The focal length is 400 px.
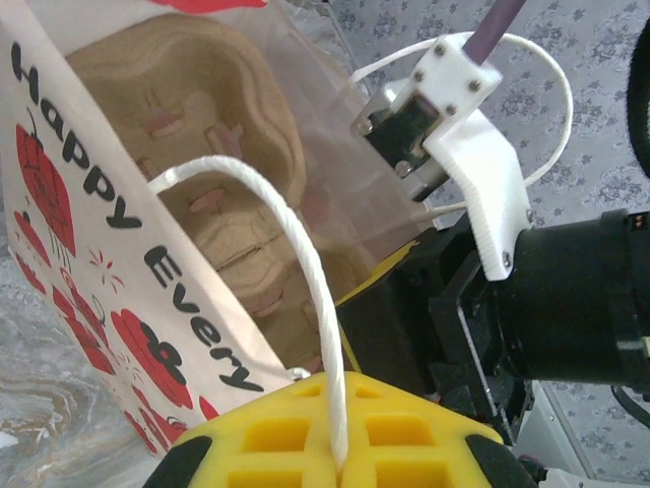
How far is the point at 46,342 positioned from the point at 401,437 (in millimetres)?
334

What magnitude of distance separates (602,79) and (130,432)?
657 millimetres

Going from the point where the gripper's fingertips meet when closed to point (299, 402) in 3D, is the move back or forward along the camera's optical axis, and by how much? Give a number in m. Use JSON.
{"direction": "back", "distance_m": 0.018}

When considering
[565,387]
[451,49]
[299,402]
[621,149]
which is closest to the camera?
[299,402]

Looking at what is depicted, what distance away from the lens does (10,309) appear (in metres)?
0.300

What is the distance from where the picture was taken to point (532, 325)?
0.430 feet

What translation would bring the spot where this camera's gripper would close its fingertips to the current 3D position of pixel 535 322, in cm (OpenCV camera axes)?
(6.6, -0.9, 3.7)

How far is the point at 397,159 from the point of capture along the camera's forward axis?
5.24 inches

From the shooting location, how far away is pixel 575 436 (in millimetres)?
699

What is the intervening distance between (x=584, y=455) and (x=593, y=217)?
44.1 centimetres

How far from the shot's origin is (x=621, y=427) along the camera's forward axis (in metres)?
0.645

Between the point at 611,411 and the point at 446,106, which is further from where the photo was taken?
the point at 611,411

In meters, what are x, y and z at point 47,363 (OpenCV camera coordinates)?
(-0.218, 0.091, 0.303)

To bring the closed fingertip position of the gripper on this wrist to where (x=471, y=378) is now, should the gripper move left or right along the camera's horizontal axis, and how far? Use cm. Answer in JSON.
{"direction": "right", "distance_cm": 4.2}

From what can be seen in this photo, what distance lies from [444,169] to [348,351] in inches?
3.86

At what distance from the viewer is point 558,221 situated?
60.4 centimetres

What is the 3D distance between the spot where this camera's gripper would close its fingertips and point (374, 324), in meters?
0.076

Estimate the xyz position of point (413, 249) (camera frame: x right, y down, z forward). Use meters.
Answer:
(0.035, 0.002, 0.165)

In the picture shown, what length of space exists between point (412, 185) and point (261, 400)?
92 mm

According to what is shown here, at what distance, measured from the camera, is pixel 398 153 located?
0.132 m

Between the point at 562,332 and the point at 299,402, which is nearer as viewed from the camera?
the point at 299,402

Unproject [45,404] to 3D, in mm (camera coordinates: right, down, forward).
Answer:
(-214, 119, 295)

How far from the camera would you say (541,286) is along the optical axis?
129 millimetres

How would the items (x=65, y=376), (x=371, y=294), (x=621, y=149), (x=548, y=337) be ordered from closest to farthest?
(x=548, y=337), (x=371, y=294), (x=65, y=376), (x=621, y=149)

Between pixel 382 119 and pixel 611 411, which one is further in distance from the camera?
pixel 611 411

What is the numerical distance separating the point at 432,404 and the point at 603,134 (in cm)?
59.8

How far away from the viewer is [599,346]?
120 millimetres
